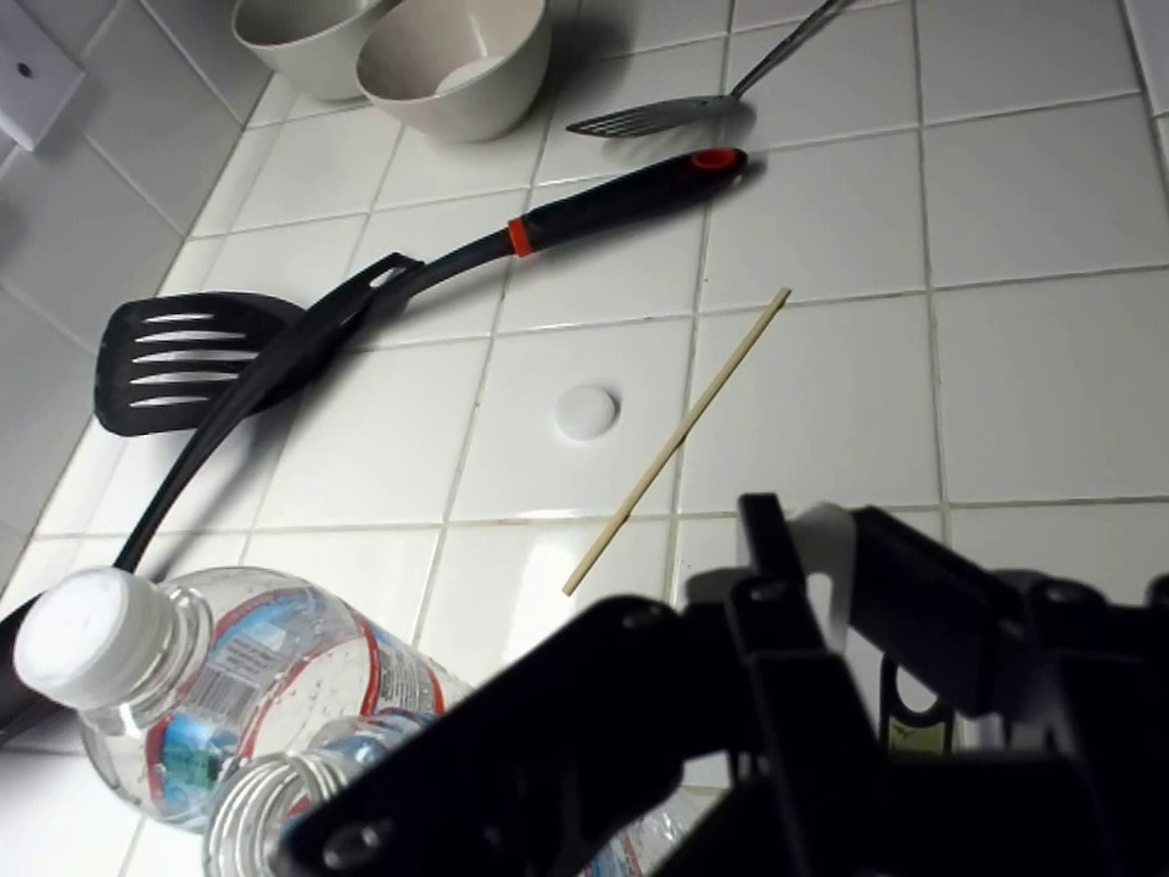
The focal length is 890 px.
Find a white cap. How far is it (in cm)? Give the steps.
Location: (587, 413)
Opposite edges: (555, 412), (619, 412)
Span in the image = 619 - 555 = 64 px
True span: about 3.1 cm
Distance = focal length * true span / span in the image = 890 * 3.1 / 64 = 43.1 cm
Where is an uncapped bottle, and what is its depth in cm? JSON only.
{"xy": [272, 804], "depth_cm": 15.4}
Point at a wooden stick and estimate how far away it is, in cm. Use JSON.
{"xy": [680, 439], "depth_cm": 40.6}
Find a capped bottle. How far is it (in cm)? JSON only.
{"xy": [277, 683], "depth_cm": 20.6}
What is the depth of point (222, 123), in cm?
65.5
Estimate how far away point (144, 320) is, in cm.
50.3
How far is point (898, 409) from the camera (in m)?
0.382
